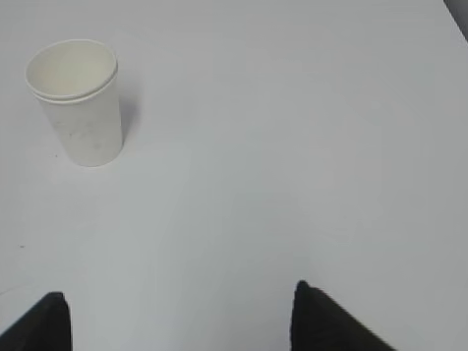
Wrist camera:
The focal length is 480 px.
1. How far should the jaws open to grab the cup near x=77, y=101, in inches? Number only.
2.4
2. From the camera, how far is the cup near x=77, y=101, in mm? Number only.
362
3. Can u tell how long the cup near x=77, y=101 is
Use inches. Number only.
4.0
